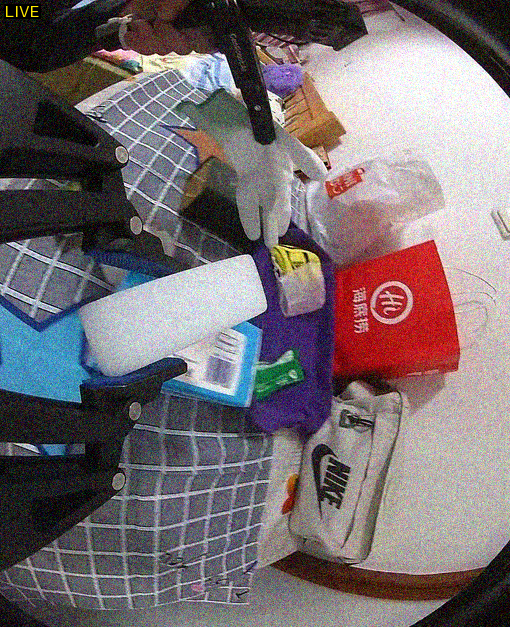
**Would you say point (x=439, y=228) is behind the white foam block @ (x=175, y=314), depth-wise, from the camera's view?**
Yep.

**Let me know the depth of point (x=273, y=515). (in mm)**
Roughly 300 mm.

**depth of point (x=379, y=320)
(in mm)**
382 mm.

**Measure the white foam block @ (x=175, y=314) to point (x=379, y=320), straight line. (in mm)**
Just about 398 mm.

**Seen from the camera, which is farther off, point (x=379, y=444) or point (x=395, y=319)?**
Point (x=395, y=319) sits farther back.

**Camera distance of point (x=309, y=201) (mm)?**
It's 530 mm away.

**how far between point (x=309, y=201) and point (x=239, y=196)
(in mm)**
Estimated: 395 mm.

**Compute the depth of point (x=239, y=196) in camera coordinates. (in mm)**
Estimated at 215 mm.

